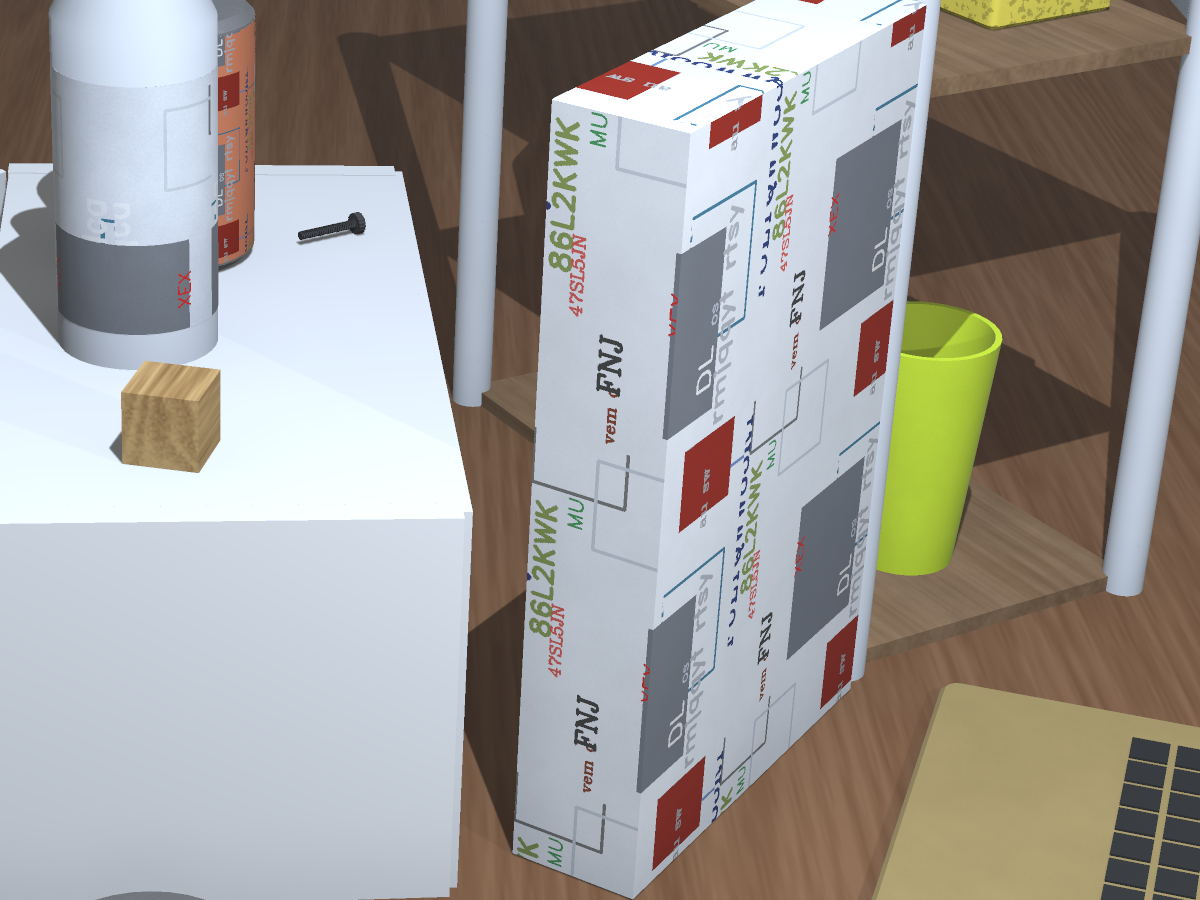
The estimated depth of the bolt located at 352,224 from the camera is 122.8cm.
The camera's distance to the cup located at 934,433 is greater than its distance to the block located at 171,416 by 25.9cm.
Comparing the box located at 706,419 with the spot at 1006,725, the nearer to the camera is the box located at 706,419.
